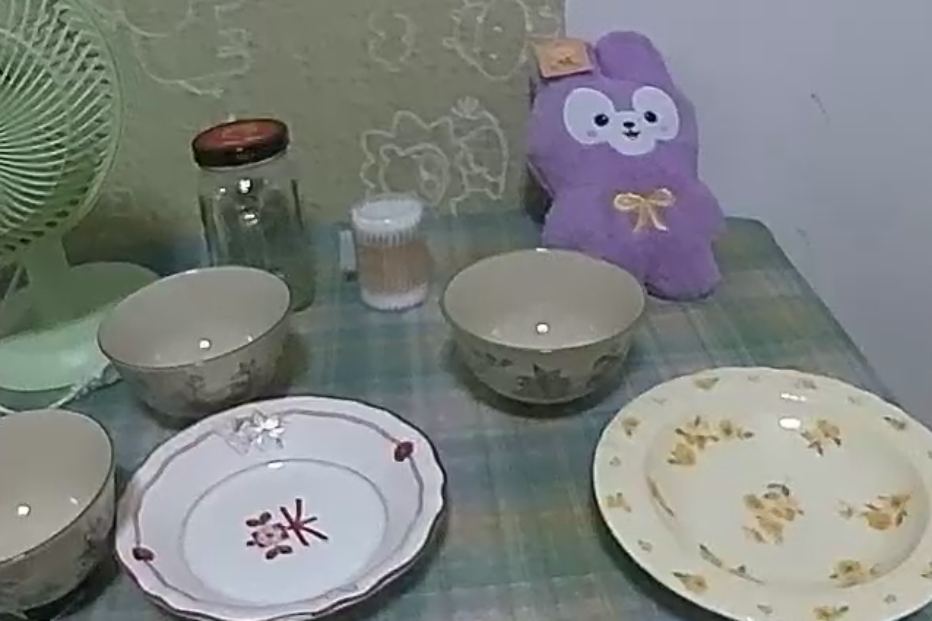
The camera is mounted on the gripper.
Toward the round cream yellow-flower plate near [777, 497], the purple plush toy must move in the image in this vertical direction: down.
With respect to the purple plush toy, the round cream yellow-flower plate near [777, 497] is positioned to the right in the frame.
